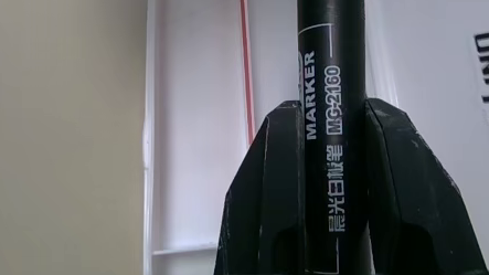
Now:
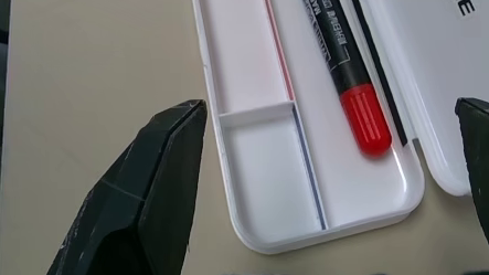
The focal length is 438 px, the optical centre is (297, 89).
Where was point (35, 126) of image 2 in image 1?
out of view
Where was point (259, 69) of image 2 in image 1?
[221, 176]
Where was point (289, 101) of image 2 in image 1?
hidden
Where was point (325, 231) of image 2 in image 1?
out of view
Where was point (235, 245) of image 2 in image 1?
out of view
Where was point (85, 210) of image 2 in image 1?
on the gripper
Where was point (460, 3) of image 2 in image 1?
out of view
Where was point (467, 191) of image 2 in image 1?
out of view
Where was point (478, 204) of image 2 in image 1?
on the gripper
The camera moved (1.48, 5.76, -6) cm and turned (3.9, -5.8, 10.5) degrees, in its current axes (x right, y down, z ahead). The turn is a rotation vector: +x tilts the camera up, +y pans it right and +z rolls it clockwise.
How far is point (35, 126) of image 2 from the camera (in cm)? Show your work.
In image 1: out of view, so can't triangulate
Estimated depth ≈ 20.7 cm
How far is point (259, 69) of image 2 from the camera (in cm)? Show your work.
In image 1: (221, 176)
Lens distortion: small
Corrected for the turn = (221, 176) rotated by (-3.9, 5.8, -10.5) degrees = (285, 215)
Disparity in y = 215 - 69 = 146 px
Pixels from centre = 215 - 89 = 126 px
Depth = (focal length * move down - pixels from centre * move ahead) / disparity = (438 * 5.76 - 126 * (-6)) / 146 = (2522.88 - (-756)) / 146 = 3278.88 / 146 = 22.5 cm
